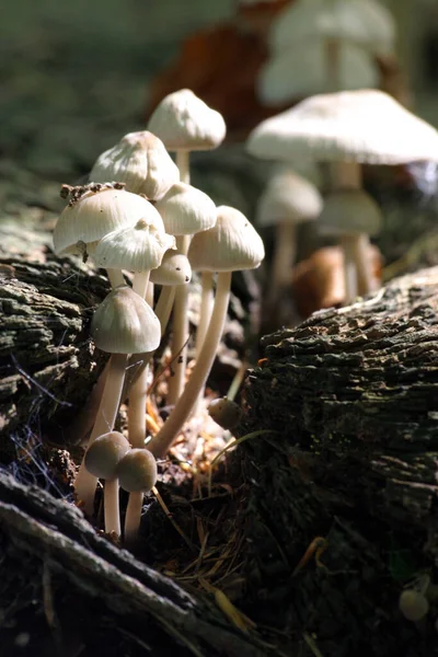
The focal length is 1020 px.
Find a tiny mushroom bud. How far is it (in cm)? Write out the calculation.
Position in the image: (107, 470)
Opposite edges: (105, 434), (112, 531)
Span in pixels = √((112 - 105)² + (531 - 434)²) = 97 px
Real span ≈ 2.3 cm
Depth = focal length × real span / span in pixels = 1020 × 2.3 / 97 = 24.2 cm
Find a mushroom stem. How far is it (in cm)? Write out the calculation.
Position in the image: (196, 372)
Opposite edges: (161, 456), (229, 272)
Span in pixels = √((229 - 161)² + (456 - 272)²) = 196 px
Real span ≈ 5.2 cm
Depth = focal length × real span / span in pixels = 1020 × 5.2 / 196 = 27.1 cm
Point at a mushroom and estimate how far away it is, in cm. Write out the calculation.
Position in the image: (222, 261)
Opposite edges: (161, 456), (238, 210)
Span in pixels = √((238 - 161)² + (456 - 210)²) = 258 px
Real span ≈ 6.6 cm
Depth = focal length × real span / span in pixels = 1020 × 6.6 / 258 = 26.1 cm
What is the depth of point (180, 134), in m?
0.27
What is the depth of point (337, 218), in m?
0.37
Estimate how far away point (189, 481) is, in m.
0.27
